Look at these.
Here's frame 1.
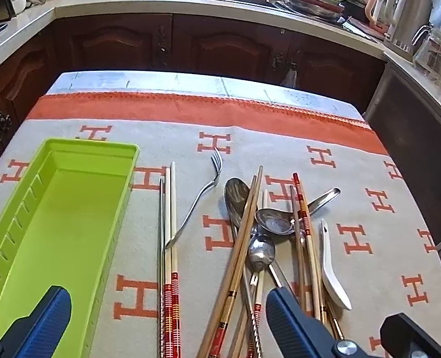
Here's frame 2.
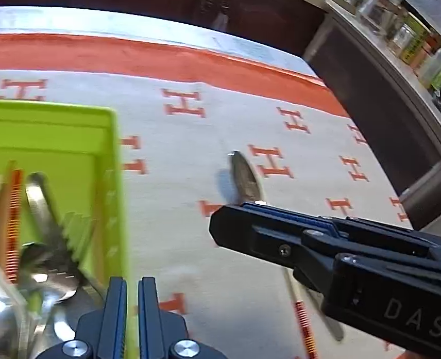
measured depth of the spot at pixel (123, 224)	0.18 metres.
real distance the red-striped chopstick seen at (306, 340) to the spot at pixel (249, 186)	0.15 metres.
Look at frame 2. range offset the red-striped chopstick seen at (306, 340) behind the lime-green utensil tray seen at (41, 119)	0.03 metres.
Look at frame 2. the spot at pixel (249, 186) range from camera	0.29 metres.
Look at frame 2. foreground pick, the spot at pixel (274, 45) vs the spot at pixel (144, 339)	The spot at pixel (144, 339).
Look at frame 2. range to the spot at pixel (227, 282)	0.24 metres.
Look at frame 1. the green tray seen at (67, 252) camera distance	0.24 metres.
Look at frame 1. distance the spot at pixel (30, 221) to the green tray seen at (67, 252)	0.06 metres.
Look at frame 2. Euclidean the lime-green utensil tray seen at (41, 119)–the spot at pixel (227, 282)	0.19 metres.
